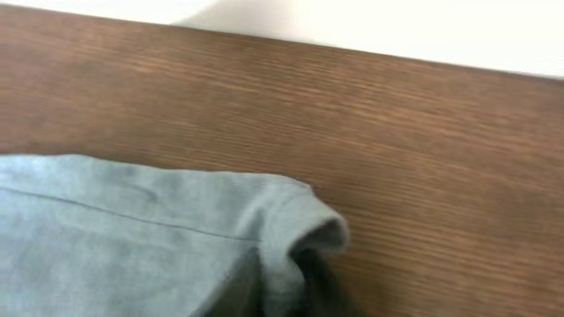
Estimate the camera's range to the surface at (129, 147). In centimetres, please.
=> 13.0 centimetres
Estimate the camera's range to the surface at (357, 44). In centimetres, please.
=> 14.2 centimetres
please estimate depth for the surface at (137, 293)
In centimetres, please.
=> 10.3 centimetres
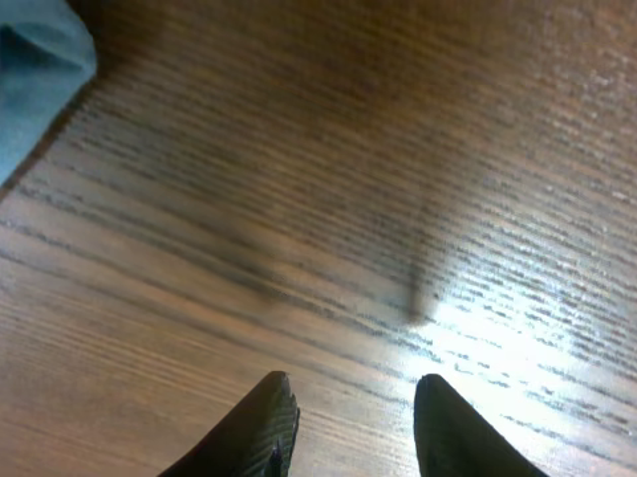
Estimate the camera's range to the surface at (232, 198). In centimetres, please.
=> 9.5 centimetres
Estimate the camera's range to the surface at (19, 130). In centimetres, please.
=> 9.3 centimetres
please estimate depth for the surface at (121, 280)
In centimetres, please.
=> 11.2 centimetres
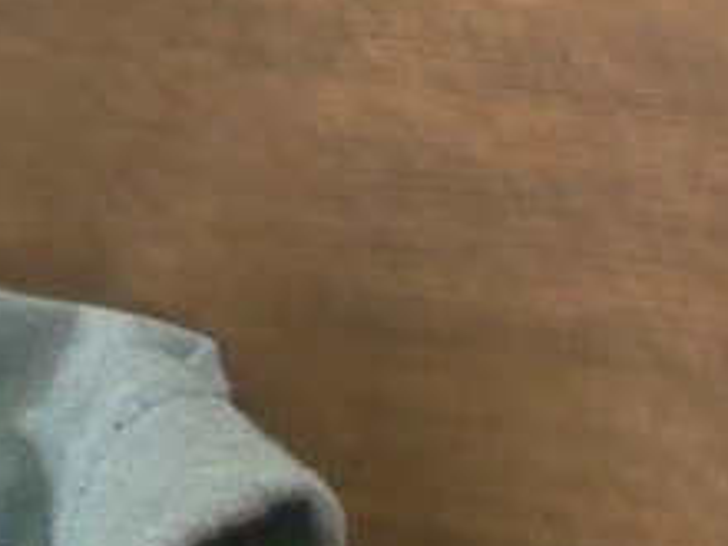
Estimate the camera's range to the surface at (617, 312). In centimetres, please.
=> 11.7 centimetres
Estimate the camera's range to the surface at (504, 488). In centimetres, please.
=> 11.0 centimetres
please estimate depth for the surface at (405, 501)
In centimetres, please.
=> 10.9 centimetres
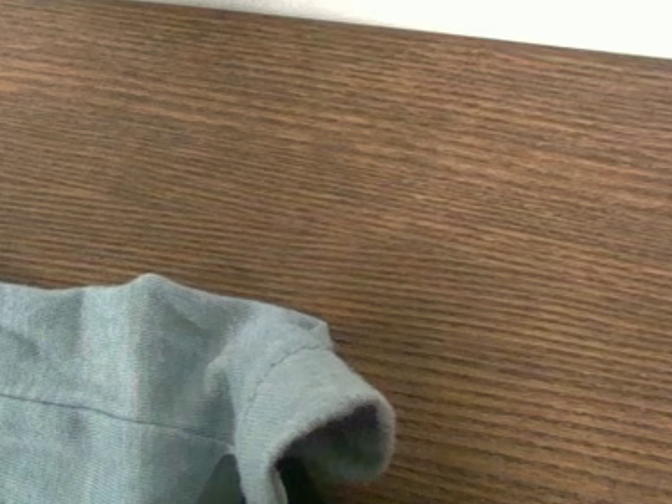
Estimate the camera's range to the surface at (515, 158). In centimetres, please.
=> 13.2 centimetres
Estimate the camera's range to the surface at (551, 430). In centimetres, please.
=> 10.7 centimetres
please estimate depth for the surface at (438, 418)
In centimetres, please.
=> 10.8 centimetres
